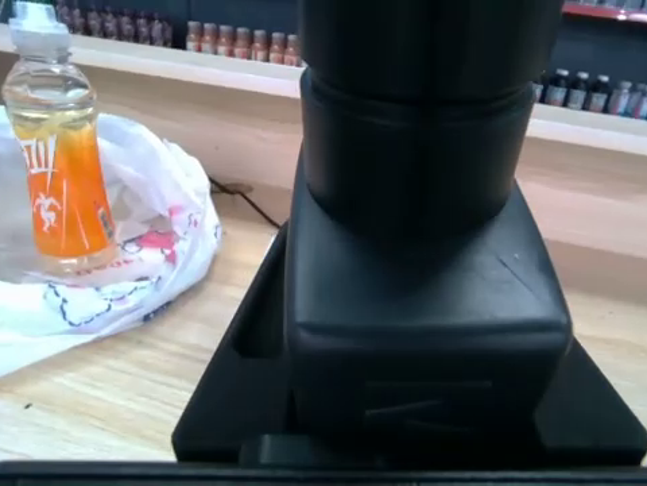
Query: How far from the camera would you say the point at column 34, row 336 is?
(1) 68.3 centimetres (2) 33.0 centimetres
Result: (2) 33.0 centimetres
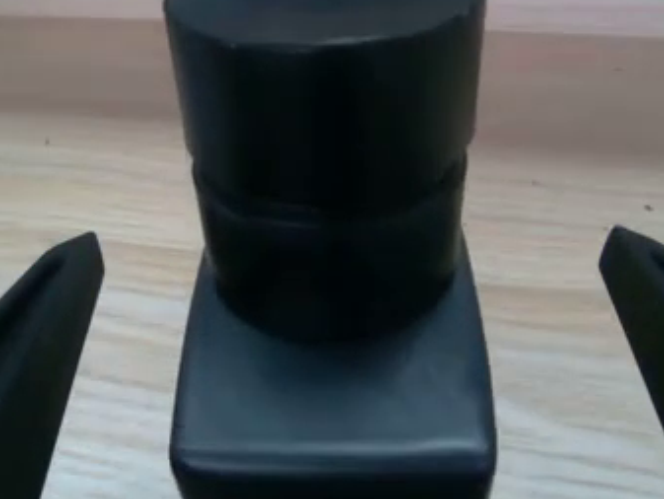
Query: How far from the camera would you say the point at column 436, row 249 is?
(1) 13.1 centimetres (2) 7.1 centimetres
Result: (2) 7.1 centimetres
